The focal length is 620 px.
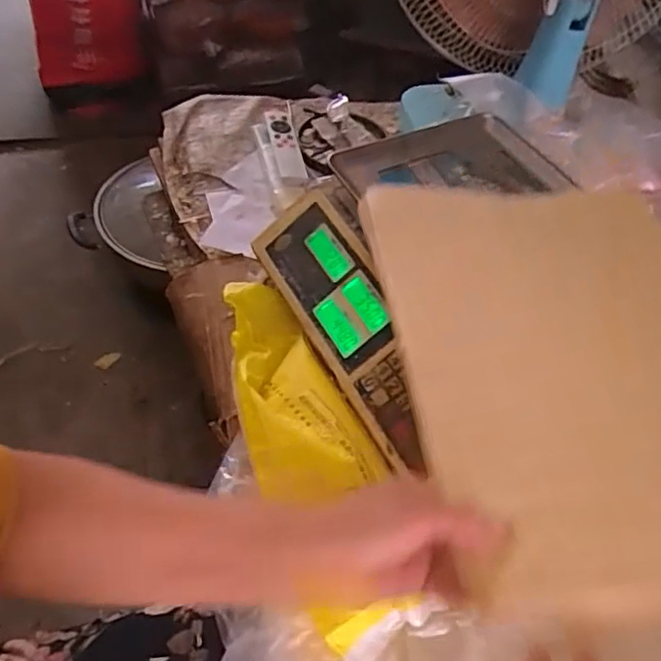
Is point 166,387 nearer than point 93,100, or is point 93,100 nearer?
point 166,387

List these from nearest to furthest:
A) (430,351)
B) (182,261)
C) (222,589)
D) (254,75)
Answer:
1. (222,589)
2. (430,351)
3. (182,261)
4. (254,75)

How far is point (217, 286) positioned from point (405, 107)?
46.9cm

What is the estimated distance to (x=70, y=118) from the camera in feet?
4.951

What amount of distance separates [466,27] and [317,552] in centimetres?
73.1

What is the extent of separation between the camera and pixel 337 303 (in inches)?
23.76

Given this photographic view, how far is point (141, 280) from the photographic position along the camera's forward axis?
1204 mm

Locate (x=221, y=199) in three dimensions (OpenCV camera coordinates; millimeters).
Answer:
(-143, -171, 792)

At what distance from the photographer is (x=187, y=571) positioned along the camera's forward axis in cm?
35.0

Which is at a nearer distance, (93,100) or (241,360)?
(241,360)

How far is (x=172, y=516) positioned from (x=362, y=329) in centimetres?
27.2

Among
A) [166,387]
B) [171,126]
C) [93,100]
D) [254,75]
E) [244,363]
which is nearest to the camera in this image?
[244,363]

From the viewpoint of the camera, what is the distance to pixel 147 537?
359 mm

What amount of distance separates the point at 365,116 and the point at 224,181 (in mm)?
278

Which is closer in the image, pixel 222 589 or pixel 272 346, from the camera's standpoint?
pixel 222 589

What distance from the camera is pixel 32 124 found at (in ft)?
4.908

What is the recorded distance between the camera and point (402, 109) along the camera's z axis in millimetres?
969

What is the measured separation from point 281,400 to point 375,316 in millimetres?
116

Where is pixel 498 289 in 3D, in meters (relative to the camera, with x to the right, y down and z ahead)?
(0.134, -0.033, 0.503)

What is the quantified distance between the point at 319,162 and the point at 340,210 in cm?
25.6

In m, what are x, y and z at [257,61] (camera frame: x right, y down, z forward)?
(-0.203, -0.742, 1.661)

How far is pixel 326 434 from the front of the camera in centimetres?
52.5

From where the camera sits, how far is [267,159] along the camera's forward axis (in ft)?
2.719
